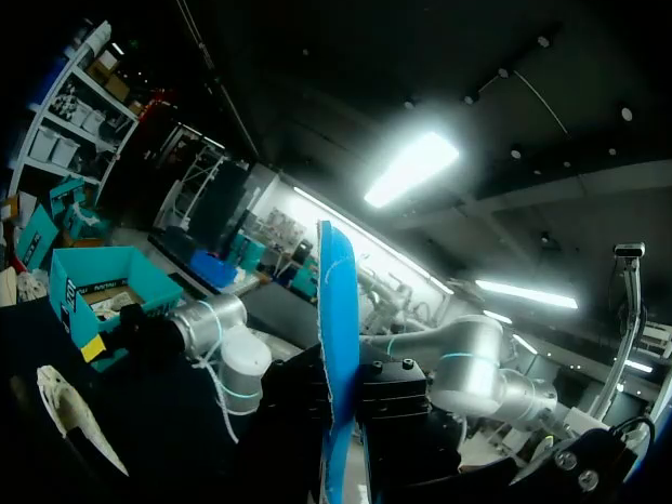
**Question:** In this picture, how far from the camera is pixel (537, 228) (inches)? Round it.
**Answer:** 90 in

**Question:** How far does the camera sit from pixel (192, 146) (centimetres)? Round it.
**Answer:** 351 cm

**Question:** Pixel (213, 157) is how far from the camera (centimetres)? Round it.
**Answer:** 361 cm

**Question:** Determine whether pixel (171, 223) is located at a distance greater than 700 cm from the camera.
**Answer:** no

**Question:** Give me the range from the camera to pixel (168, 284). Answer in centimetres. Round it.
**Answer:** 62 cm

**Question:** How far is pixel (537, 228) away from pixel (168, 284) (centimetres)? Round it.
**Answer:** 381 cm

